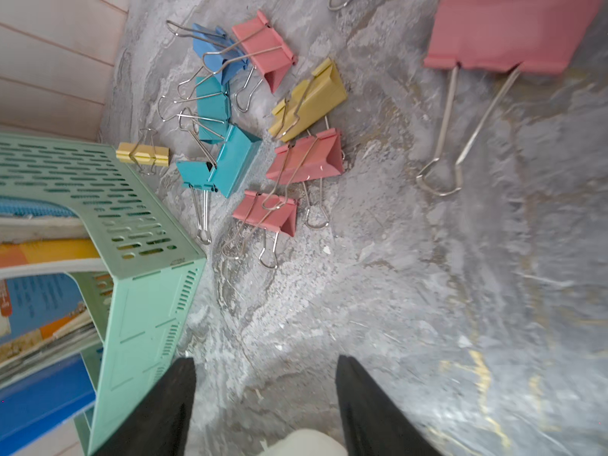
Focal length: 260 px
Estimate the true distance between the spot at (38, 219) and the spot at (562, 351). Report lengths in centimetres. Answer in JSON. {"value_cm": 35.4}
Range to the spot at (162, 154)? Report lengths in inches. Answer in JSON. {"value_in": 10.1}
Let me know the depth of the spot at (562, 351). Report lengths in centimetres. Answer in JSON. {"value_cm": 13.2}
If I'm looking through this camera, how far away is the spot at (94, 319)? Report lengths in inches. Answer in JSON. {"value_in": 8.9}
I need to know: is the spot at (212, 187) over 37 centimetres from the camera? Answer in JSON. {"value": false}
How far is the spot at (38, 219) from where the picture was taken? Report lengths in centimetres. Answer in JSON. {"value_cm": 19.1}
